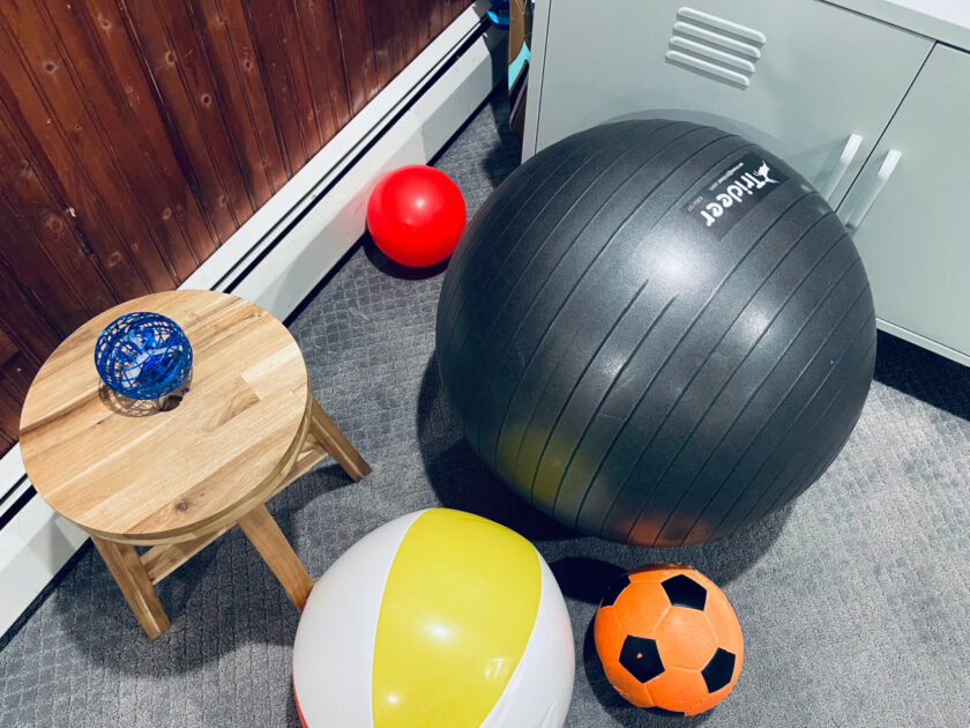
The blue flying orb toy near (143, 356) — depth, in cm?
122 cm
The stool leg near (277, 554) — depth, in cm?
137 cm
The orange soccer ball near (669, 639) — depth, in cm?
129 cm
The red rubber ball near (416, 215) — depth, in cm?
164 cm
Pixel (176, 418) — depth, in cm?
126 cm
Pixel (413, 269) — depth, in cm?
179 cm
